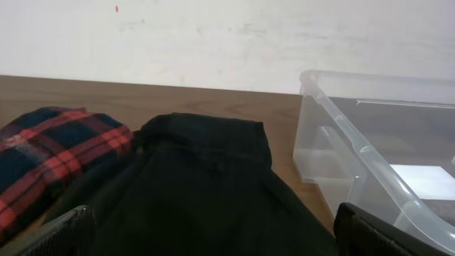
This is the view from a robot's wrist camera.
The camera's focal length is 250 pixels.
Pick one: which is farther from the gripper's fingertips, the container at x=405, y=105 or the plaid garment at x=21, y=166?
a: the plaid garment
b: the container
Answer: b: the container
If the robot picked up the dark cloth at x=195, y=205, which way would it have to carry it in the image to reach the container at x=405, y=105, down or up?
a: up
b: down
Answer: a: up
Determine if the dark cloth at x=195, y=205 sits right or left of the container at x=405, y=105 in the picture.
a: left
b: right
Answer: a: left
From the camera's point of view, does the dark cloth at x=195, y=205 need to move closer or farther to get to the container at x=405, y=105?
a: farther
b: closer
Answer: a: farther
